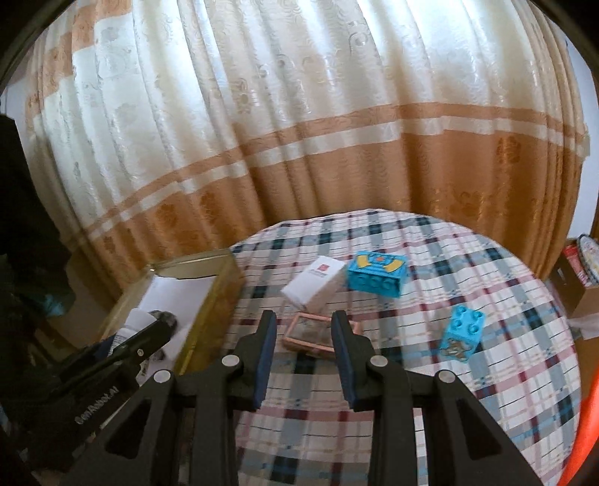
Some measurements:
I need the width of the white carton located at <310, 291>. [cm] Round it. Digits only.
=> 5
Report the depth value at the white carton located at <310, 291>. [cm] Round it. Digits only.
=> 26
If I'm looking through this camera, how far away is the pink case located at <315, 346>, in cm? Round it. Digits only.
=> 20
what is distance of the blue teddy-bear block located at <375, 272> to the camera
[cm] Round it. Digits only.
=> 24
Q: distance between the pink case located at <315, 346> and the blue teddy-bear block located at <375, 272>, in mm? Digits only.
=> 103
